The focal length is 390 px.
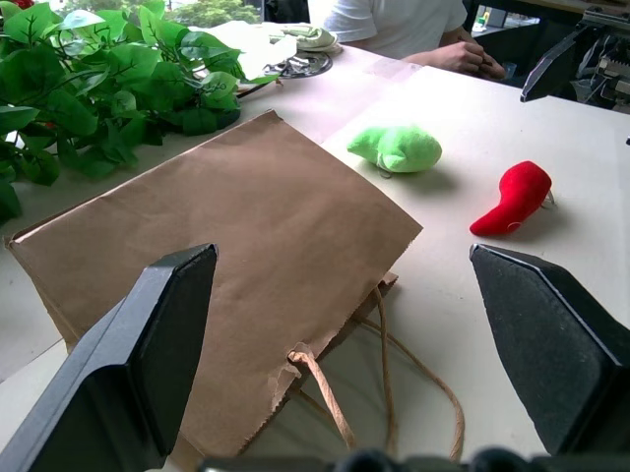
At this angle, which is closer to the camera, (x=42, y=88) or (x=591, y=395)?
(x=591, y=395)

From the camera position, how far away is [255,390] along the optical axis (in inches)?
6.94

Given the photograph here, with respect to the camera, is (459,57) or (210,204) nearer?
(210,204)

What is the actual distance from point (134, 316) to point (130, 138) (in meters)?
0.414

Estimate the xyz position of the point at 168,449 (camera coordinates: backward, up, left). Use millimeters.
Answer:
(-72, -40, 28)

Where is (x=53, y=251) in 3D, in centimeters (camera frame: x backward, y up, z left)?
(-18.0, -0.6, 12.3)

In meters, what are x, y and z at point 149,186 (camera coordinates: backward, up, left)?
(-0.216, 0.030, 0.093)

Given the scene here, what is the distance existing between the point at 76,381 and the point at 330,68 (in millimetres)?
731

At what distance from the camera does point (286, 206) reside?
0.782ft

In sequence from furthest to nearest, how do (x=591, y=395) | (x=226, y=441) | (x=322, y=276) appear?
1. (x=322, y=276)
2. (x=226, y=441)
3. (x=591, y=395)

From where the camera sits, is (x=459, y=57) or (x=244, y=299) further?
(x=459, y=57)

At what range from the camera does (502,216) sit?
1.132ft

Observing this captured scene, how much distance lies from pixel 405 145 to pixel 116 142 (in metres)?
0.298

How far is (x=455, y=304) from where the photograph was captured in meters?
0.273

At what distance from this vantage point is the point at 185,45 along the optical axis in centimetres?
46.7

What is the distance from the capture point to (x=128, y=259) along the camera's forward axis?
191mm

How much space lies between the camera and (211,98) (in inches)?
18.67

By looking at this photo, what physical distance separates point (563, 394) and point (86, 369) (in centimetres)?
8.0

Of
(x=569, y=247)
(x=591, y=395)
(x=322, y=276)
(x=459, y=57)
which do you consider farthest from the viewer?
(x=459, y=57)

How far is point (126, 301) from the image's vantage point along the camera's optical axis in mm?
71

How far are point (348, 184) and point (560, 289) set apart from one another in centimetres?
19.6

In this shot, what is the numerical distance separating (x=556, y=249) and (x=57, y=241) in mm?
362

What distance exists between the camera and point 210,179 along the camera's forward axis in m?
0.233
